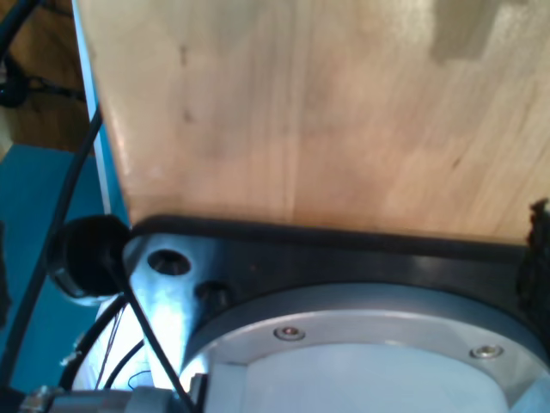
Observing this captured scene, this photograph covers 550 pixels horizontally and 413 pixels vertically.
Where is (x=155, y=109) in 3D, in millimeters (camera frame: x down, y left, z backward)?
(-21, 24, -109)

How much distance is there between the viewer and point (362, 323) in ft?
0.452

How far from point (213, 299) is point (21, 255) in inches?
39.22

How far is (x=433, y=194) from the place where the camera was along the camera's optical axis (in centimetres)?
12.0

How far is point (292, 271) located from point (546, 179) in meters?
0.063

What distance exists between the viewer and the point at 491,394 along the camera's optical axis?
0.147 m

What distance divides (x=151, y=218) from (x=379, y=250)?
58 mm

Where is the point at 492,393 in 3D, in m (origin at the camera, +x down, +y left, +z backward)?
(0.052, -0.062, -0.148)

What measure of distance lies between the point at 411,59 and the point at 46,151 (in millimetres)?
1230

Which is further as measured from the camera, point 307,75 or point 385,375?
point 385,375

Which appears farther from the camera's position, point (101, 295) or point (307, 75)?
point (101, 295)

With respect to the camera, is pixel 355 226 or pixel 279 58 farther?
pixel 355 226

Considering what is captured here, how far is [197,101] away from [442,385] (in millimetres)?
94

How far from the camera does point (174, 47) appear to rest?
9.9cm

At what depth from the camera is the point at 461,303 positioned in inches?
5.35

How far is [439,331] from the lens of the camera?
0.138 metres

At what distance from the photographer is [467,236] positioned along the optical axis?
0.129 m

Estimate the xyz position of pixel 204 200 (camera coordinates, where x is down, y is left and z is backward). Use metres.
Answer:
(-0.002, 0.017, -0.128)

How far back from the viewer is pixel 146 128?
11.3 centimetres

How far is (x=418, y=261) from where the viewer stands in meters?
0.130
